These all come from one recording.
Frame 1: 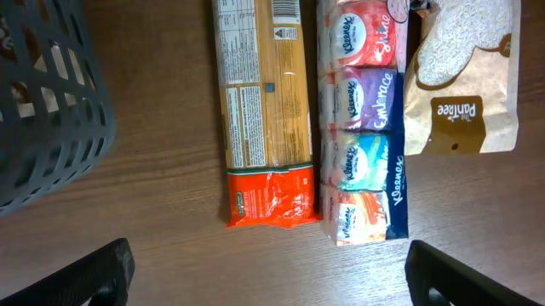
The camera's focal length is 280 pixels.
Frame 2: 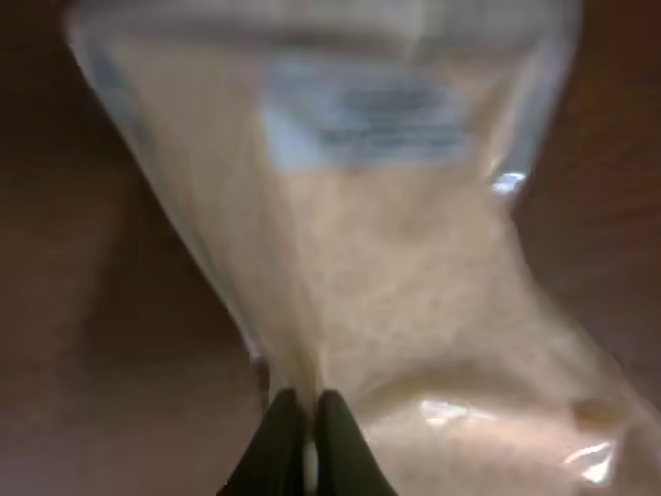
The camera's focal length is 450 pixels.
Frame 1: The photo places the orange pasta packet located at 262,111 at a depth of 258 millimeters.
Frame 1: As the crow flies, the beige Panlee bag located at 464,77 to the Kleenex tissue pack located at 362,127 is 152 millimeters.
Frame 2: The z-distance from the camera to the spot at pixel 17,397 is 149 millimeters.
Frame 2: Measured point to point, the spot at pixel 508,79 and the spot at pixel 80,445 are 198 millimeters apart.
